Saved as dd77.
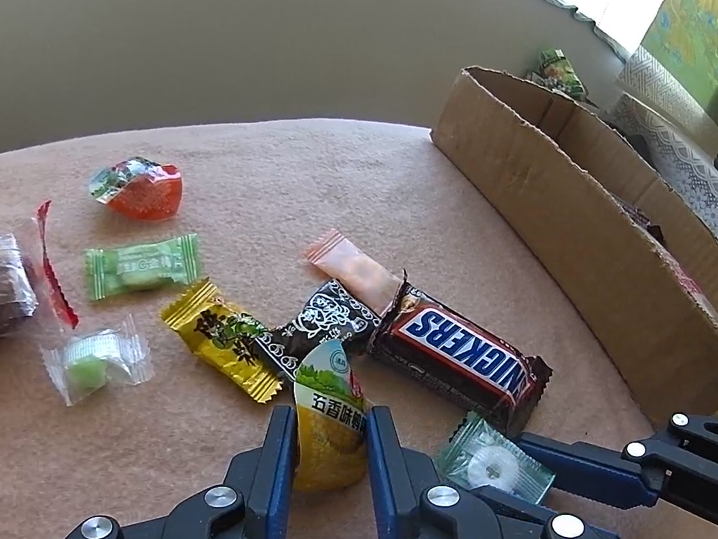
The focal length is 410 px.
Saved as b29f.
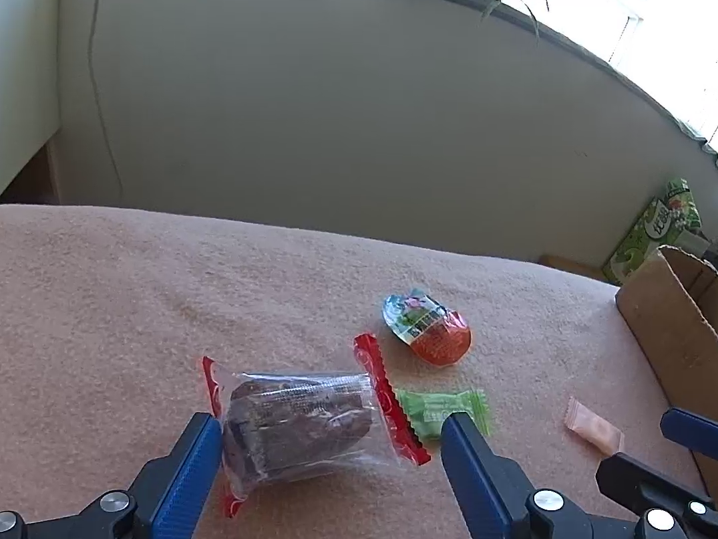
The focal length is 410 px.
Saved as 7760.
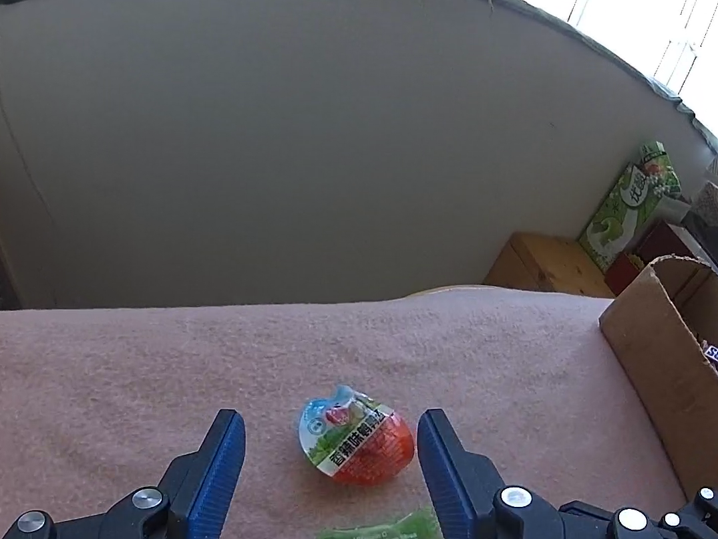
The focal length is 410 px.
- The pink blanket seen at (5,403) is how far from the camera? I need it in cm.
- 13.4 centimetres
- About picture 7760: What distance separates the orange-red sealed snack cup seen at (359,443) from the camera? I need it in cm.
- 15.0 centimetres
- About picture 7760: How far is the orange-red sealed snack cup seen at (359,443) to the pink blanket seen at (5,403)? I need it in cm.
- 15.3 centimetres
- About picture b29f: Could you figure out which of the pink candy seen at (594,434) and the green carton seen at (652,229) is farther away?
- The green carton
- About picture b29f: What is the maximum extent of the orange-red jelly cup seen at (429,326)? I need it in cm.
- 4.8 centimetres
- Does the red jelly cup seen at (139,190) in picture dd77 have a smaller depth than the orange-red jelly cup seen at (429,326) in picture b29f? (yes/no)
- Yes
